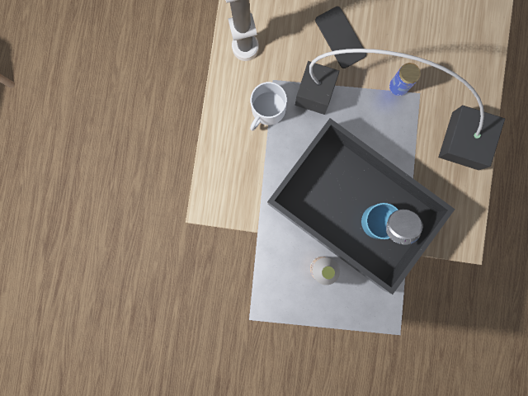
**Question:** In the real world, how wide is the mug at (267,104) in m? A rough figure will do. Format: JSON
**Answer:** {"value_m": 0.1}

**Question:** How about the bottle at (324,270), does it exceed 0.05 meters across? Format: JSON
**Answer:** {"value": true}

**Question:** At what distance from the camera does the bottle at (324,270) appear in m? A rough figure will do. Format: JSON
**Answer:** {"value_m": 1.4}

